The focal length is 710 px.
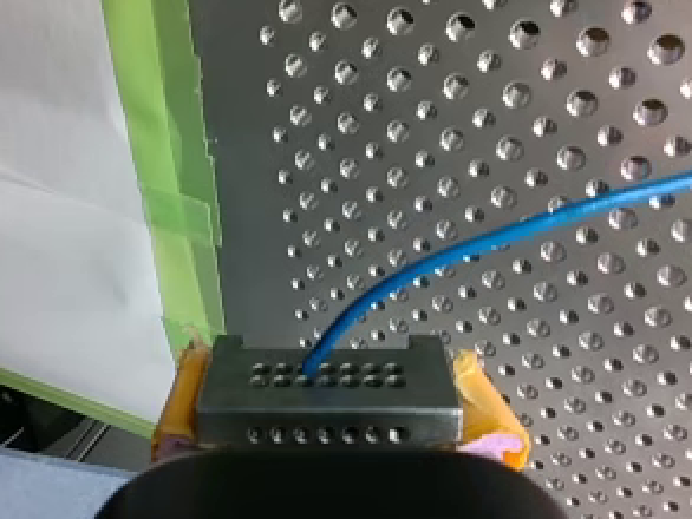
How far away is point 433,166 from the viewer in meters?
0.266

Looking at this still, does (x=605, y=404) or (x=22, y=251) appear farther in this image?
(x=22, y=251)

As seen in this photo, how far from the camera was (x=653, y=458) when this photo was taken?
1.037 ft

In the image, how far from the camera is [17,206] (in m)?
0.404

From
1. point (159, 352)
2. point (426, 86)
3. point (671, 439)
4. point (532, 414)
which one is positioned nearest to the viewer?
point (426, 86)

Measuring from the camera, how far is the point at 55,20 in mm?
298

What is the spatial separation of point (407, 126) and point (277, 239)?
9.2cm

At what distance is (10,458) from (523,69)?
0.458m

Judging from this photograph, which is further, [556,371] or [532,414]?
[532,414]

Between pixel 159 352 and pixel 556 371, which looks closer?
pixel 556 371

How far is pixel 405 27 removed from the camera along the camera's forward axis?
23.8 centimetres

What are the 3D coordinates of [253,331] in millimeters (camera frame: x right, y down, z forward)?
(-49, 38, 374)

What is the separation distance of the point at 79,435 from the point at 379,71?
0.956 meters

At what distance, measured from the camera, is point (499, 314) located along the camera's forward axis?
0.991 feet

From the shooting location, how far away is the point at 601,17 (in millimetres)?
213

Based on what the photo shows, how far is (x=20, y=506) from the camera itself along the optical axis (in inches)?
20.89

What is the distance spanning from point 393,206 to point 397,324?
0.226 feet

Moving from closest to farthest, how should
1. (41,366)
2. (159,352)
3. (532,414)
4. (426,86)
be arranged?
(426,86) → (532,414) → (159,352) → (41,366)

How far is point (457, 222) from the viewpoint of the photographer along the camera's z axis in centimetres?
27.8

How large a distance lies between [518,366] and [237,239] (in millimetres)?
140

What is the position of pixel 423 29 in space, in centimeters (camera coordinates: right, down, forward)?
(2.5, -7.5, 23.5)

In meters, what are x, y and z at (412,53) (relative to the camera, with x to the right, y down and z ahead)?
(0.022, -0.069, 0.242)

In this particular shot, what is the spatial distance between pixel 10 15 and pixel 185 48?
3.69 inches
